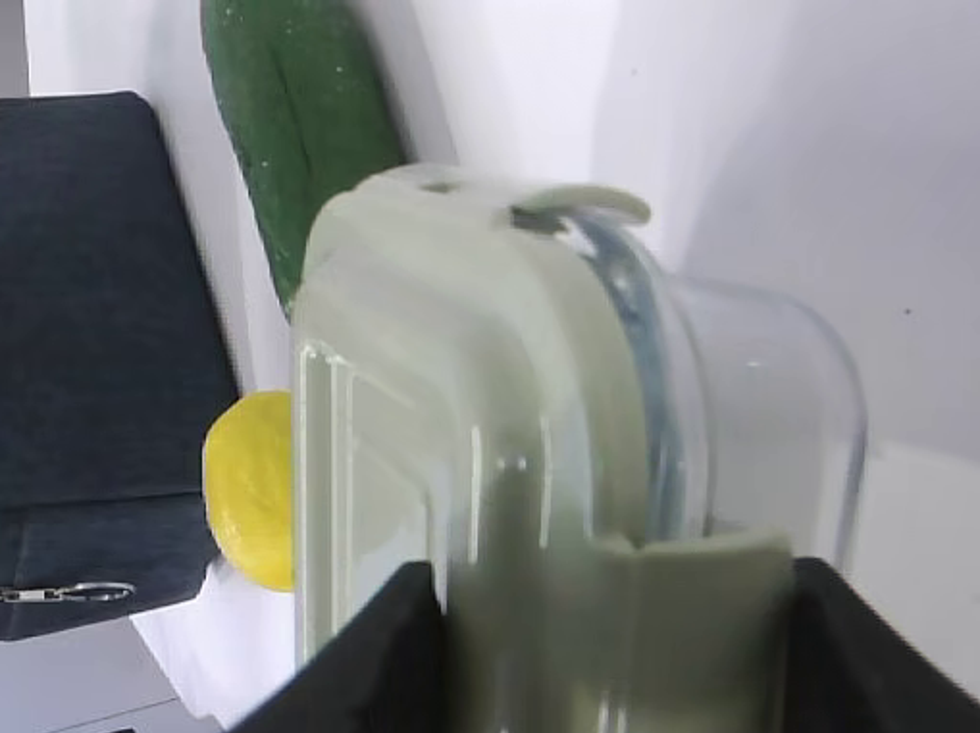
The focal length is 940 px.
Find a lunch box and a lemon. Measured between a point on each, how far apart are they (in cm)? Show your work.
Lunch box: pixel (520, 481), depth ~ 9.4 cm
Lemon: pixel (257, 489), depth ~ 29.8 cm
Offset across the image ~ 10.5 cm
Depth offset = 29.8 - 9.4 = 20.4 cm
Distance = sqrt(offset across the image**2 + depth offset**2) = sqrt(10.5**2 + 20.4**2) = 22.9 cm
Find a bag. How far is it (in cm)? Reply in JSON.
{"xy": [95, 345], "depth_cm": 38.8}
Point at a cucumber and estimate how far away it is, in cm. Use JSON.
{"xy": [309, 118], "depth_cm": 24.7}
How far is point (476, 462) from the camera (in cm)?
9.7
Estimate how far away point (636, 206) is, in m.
0.189
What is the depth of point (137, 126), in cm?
47.3
